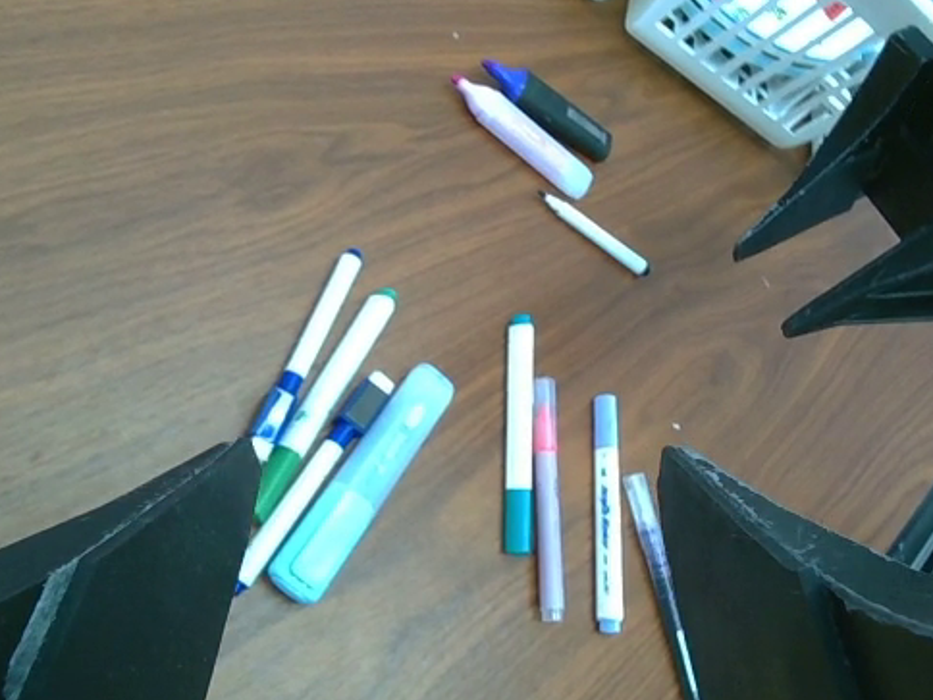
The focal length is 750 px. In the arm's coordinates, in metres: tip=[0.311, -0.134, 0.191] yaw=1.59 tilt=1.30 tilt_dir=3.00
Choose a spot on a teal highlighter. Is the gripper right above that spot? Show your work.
Teal highlighter: pixel (315, 552)
Spot straight below the gripper: (231, 562)
Gap right in the image ≈ 0.027 m
Gap up in the image ≈ 0.004 m
Image right, in the arm's axes = (cos(yaw), sin(yaw)) = (cos(1.59), sin(1.59)) = (-0.019, 1.000)
Image up, in the arm's axes = (-sin(yaw), cos(yaw)) = (-1.000, -0.019)
Move = gap right * image right + gap up * image up = 0.027 * (-0.019, 1.000) + 0.004 * (-1.000, -0.019) = (-0.005, 0.027) m
New position = tip + move = (0.311, -0.134) + (-0.005, 0.027) = (0.306, -0.107) m
Length of the move = sqrt((-0.005)^2 + 0.027^2) = 0.027 m
Lined up (within 0.02 m)? 0.027 >= 0.02, so no
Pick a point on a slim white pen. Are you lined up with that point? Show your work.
Slim white pen: pixel (563, 209)
Spot straight below the gripper: (231, 562)
Gap right in the image ≈ 0.161 m
Gap up in the image ≈ 0.213 m
Image right, in the arm's axes = (cos(yaw), sin(yaw)) = (cos(1.59), sin(1.59)) = (-0.019, 1.000)
Image up, in the arm's axes = (-sin(yaw), cos(yaw)) = (-1.000, -0.019)
Move = gap right * image right + gap up * image up = 0.161 * (-0.019, 1.000) + 0.213 * (-1.000, -0.019) = (-0.216, 0.157) m
New position = tip + move = (0.311, -0.134) + (-0.216, 0.157) = (0.095, 0.023) m
Length of the move = sqrt((-0.216)^2 + 0.157^2) = 0.267 m
Lined up (within 0.02 m)? 0.267 >= 0.02, so no
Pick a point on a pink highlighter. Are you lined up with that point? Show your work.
Pink highlighter: pixel (490, 107)
Spot straight below the gripper: (231, 562)
Gap right in the image ≈ 0.104 m
Gap up in the image ≈ 0.258 m
Image right, in the arm's axes = (cos(yaw), sin(yaw)) = (cos(1.59), sin(1.59)) = (-0.019, 1.000)
Image up, in the arm's axes = (-sin(yaw), cos(yaw)) = (-1.000, -0.019)
Move = gap right * image right + gap up * image up = 0.104 * (-0.019, 1.000) + 0.258 * (-1.000, -0.019) = (-0.260, 0.099) m
New position = tip + move = (0.311, -0.134) + (-0.260, 0.099) = (0.051, -0.035) m
Length of the move = sqrt((-0.260)^2 + 0.099^2) = 0.278 m
Lined up (within 0.02 m)? 0.278 >= 0.02, so no
